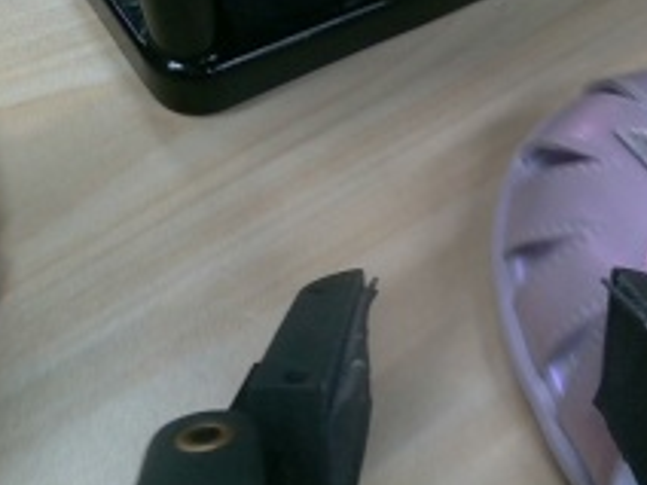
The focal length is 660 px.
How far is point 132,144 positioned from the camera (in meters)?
0.159

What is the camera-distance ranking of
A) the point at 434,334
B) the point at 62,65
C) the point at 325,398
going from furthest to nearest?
the point at 62,65 → the point at 434,334 → the point at 325,398

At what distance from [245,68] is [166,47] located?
0.056ft

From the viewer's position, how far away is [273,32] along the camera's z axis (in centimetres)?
15.9

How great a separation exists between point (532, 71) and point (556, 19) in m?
0.022

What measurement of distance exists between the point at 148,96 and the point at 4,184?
0.121 ft

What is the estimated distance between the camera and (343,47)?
17.1 cm

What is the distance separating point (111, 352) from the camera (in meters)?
0.138

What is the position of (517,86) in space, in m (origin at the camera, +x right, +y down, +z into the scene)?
(0.052, -0.042, 0.174)

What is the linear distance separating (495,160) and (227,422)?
0.369ft

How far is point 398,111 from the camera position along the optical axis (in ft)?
0.551

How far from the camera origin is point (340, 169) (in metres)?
0.159

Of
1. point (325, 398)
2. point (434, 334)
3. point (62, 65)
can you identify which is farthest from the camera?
point (62, 65)

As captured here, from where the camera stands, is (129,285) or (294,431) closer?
(294,431)

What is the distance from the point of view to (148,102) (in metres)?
0.165

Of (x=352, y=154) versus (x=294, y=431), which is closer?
(x=294, y=431)

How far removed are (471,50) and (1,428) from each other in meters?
0.140

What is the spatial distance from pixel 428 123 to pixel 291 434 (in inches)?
4.35

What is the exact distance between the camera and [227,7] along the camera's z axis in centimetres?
16.1

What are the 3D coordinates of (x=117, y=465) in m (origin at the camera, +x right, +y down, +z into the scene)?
(-0.038, 0.042, 0.129)

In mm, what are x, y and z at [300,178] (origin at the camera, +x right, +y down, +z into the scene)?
(-5, -15, 158)

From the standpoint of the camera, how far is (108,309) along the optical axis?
142 millimetres
